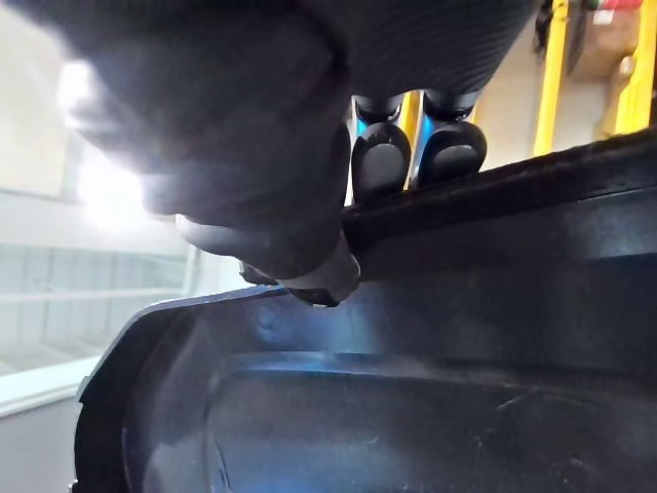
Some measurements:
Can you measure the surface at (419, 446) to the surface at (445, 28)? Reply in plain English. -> Straight-line distance, the surface at (419, 446) to the surface at (445, 28): 0.137 m.
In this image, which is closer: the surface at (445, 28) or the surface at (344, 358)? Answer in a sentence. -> Of the surface at (445, 28) and the surface at (344, 358), the lower depth value goes to the surface at (445, 28).
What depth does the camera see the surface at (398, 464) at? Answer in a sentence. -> The distance from the camera to the surface at (398, 464) is 0.129 m.
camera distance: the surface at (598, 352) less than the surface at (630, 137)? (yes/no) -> no
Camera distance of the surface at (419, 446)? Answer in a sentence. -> The distance between the lens and the surface at (419, 446) is 0.124 m.
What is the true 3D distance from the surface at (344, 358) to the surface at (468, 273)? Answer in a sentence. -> Between the surface at (344, 358) and the surface at (468, 273), the distance is 0.066 m.
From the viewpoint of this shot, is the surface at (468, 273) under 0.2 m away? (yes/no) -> yes
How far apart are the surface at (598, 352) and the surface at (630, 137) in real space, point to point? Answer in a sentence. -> The distance separating the surface at (598, 352) and the surface at (630, 137) is roughly 0.064 m.
